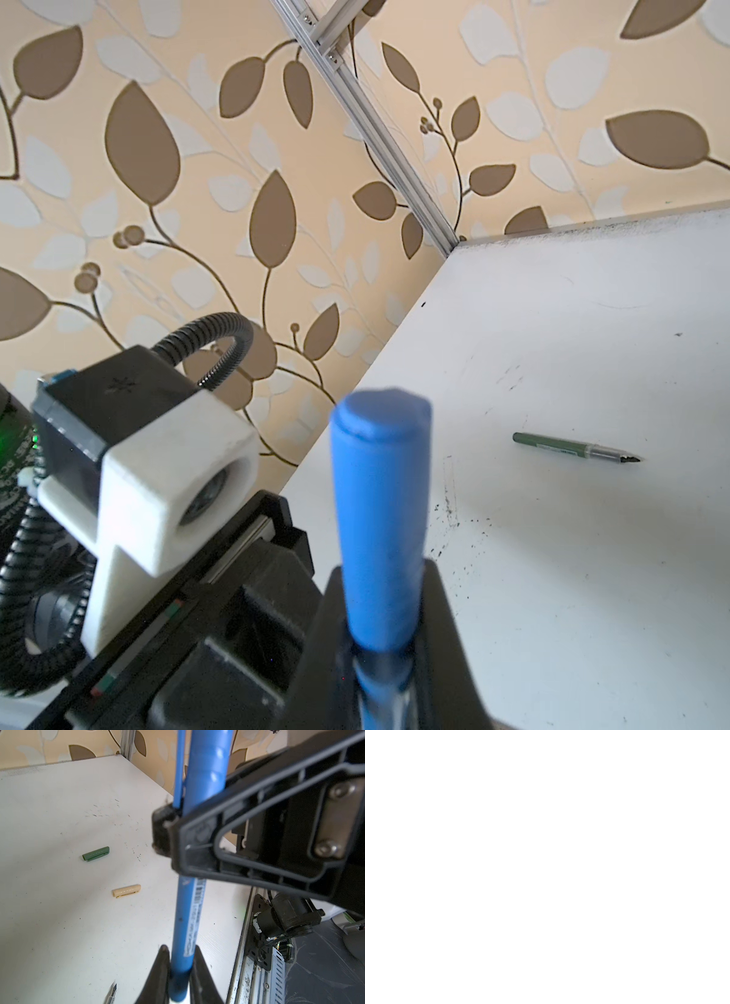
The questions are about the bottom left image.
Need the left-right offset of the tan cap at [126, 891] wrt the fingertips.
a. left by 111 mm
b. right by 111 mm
a. left by 111 mm

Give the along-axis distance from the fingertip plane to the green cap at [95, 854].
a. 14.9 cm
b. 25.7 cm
b. 25.7 cm

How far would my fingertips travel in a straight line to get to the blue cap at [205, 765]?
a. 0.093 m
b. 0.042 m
a. 0.093 m

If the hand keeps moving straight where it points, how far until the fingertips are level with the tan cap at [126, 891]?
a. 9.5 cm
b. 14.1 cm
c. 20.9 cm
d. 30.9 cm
c. 20.9 cm

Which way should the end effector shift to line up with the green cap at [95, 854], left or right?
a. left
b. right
a. left

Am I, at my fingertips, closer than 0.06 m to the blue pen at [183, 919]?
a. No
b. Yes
b. Yes

